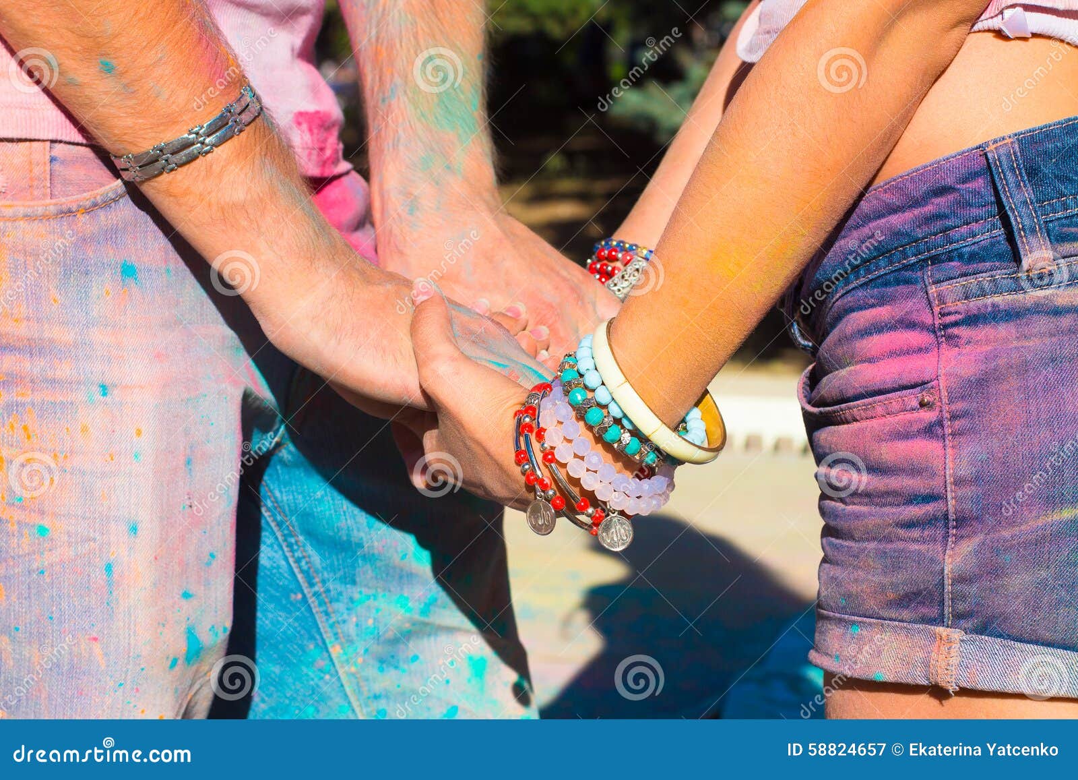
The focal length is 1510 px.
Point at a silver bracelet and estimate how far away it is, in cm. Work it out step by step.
Location: (192, 140)
Opposite edges: (122, 178), (261, 104)
Span in the image = sqrt((261 - 122)^2 + (178 - 104)^2) = 157 px
Real span: about 6.7 cm
Distance = focal length * real span / span in the image = 1510 * 6.7 / 157 = 64.4 cm
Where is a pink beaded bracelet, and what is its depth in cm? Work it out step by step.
Location: (598, 465)
Opposite edges: (539, 411), (657, 510)
Span in the image = sqrt((657 - 539)^2 + (510 - 411)^2) = 154 px
Real span: about 6.6 cm
Distance = focal length * real span / span in the image = 1510 * 6.6 / 154 = 64.7 cm
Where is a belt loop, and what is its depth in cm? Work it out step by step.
Location: (1019, 205)
Opposite edges: (998, 143), (1039, 269)
Span in the image = sqrt((1039 - 998)^2 + (269 - 143)^2) = 133 px
Real span: about 5.0 cm
Distance = focal length * real span / span in the image = 1510 * 5.0 / 133 = 56.8 cm
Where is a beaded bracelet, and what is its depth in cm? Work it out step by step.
Location: (550, 496)
Opposite edges: (515, 412), (614, 550)
Span in the image = sqrt((614 - 515)^2 + (550 - 412)^2) = 170 px
Real span: about 7.4 cm
Distance = focal length * real span / span in the image = 1510 * 7.4 / 170 = 65.7 cm
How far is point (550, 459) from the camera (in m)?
0.648
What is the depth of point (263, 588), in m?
0.802
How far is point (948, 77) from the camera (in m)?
0.588
